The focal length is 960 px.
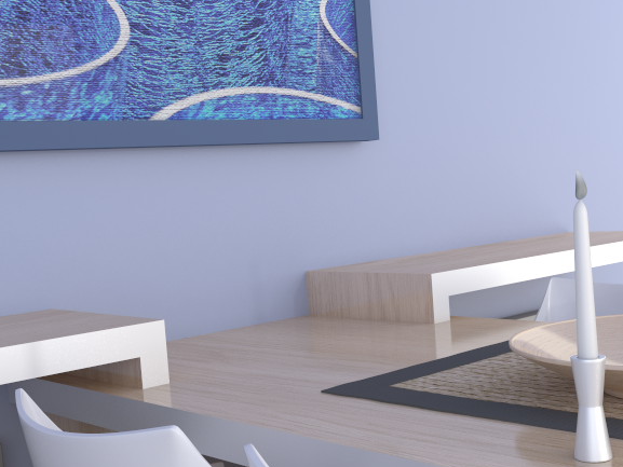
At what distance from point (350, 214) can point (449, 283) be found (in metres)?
0.51

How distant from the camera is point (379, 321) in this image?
2.42 meters

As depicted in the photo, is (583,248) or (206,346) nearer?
(583,248)

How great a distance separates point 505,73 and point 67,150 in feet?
5.49

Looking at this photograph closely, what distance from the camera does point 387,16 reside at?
2.89m

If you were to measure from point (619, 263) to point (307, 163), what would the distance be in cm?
166

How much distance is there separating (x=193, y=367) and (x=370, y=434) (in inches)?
28.1

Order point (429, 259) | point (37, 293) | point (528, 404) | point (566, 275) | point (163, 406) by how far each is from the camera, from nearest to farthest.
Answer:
point (528, 404) < point (163, 406) < point (37, 293) < point (429, 259) < point (566, 275)

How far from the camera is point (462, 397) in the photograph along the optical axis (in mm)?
1500

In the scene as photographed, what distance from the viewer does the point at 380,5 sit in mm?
2873

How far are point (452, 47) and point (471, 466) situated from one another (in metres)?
2.15

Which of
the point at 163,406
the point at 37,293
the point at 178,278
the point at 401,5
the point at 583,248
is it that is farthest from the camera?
the point at 401,5

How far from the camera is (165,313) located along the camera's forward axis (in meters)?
2.35

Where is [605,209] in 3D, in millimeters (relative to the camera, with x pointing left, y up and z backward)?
(-1133, 91, -3686)

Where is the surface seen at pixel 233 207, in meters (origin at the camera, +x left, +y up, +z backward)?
(0.20, 0.07, -2.50)

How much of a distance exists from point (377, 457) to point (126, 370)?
2.37ft

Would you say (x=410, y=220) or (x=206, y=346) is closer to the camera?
(x=206, y=346)

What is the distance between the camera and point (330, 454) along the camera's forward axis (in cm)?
131

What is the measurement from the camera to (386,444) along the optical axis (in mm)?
1273

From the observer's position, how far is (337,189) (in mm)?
2746

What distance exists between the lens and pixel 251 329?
2.46 meters

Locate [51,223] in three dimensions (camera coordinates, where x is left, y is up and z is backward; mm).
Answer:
(584, 21, -2156)

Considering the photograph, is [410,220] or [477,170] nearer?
[410,220]
